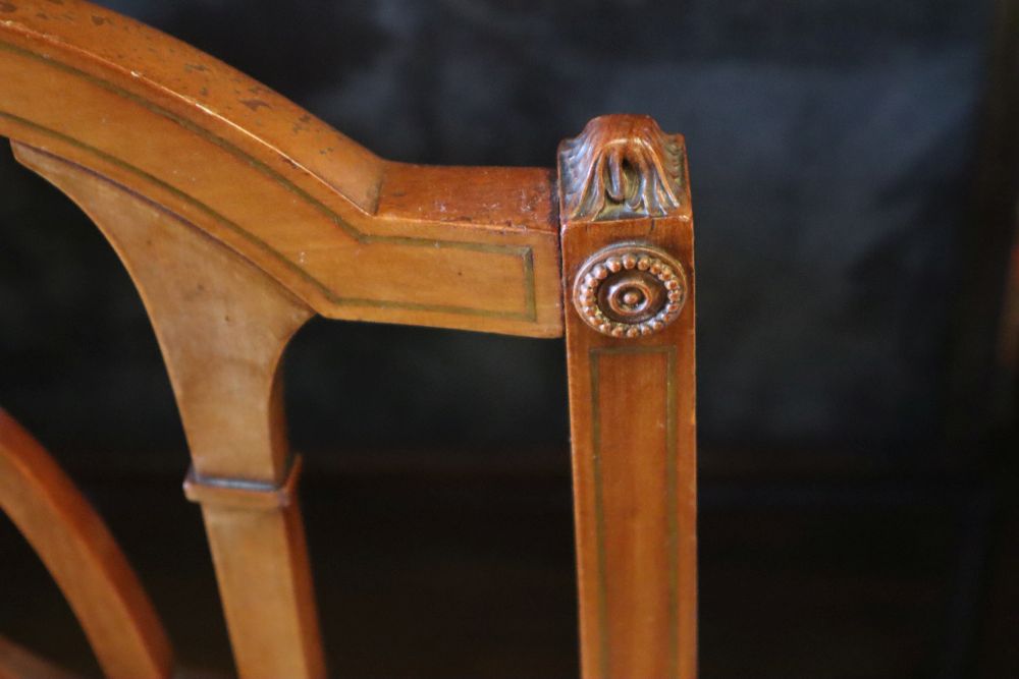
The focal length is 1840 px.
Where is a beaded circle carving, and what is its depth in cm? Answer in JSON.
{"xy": [630, 290], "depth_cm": 50.2}
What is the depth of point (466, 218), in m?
0.511
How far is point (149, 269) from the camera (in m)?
0.533
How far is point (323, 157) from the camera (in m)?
0.515
